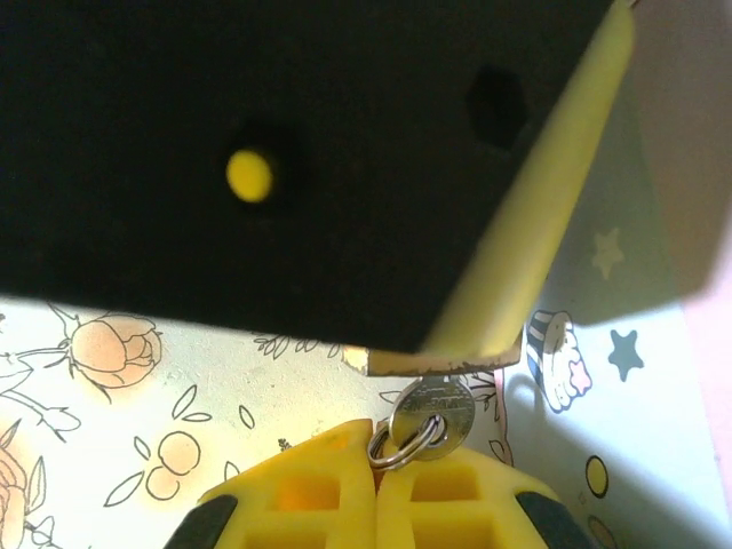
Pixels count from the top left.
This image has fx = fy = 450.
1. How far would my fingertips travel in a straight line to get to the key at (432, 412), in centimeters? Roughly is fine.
Distance is 3 centimeters.
